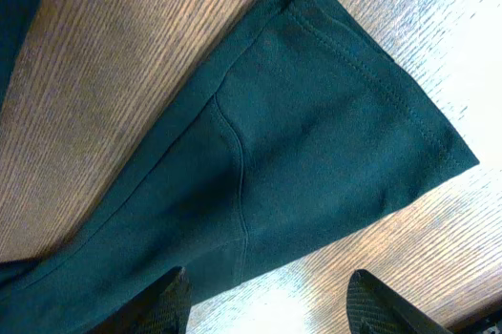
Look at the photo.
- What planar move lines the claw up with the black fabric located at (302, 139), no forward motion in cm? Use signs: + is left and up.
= (-1.7, 1.8)
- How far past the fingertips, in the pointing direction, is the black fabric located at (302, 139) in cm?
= 8.3
